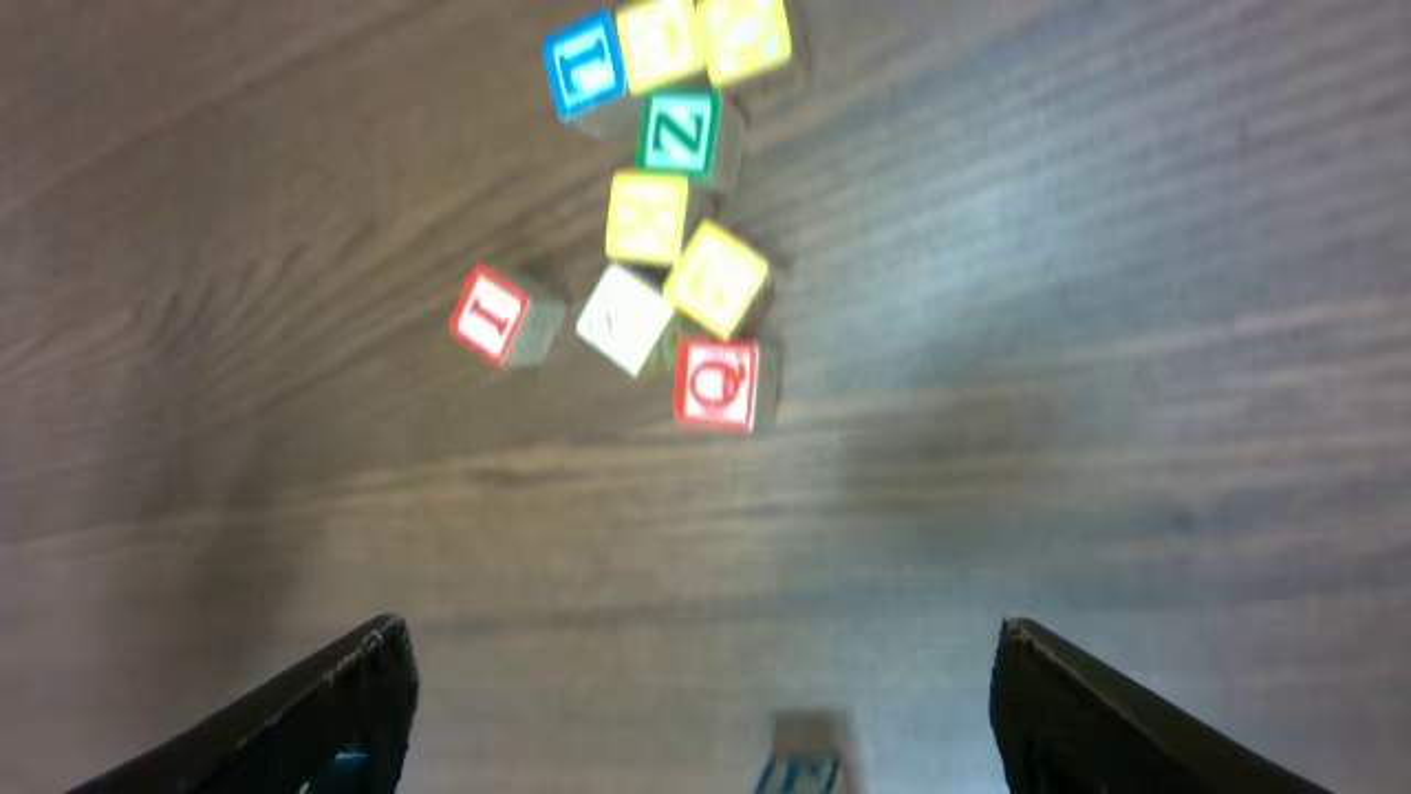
- depth from camera for the pale wooden block at (508, 318)
- about 28.0 cm
- how wide would u say the green-printed cube is
- about 3.7 cm
- the depth at the red-printed block at (722, 367)?
- about 25.1 cm
- The green-printed cube at (693, 122) to the red-printed block at (722, 367), how far?
- about 8.6 cm
